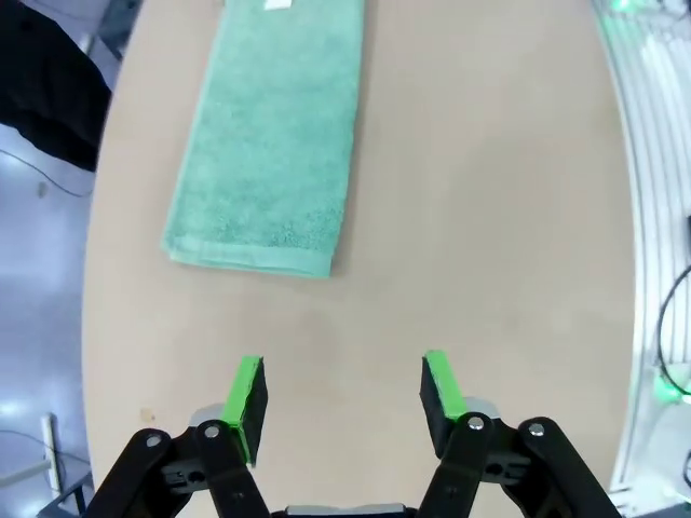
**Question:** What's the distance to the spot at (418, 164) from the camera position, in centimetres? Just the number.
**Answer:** 34.9

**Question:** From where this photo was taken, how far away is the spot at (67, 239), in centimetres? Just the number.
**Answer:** 142.7

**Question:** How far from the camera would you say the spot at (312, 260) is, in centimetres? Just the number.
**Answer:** 34.3

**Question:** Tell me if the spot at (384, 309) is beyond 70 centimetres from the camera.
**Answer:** no

